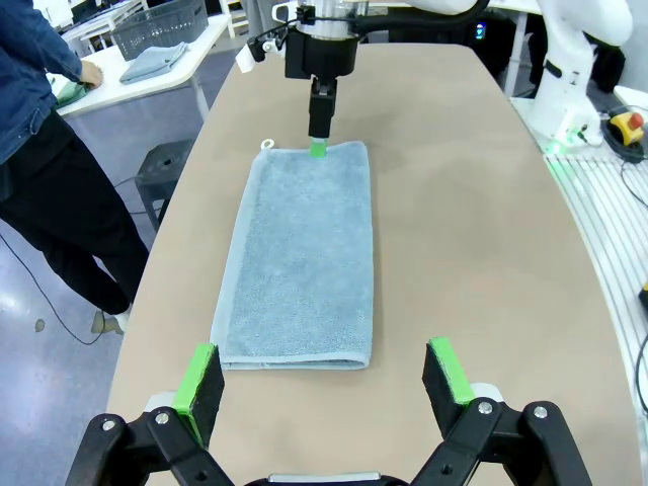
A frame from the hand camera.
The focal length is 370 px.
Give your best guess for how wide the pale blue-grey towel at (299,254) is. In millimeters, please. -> 179 mm.
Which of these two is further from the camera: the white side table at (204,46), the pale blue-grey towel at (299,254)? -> The white side table.
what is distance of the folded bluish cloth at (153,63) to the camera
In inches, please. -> 33.3 in.
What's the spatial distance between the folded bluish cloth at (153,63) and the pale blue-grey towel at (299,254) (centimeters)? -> 78.8 cm.
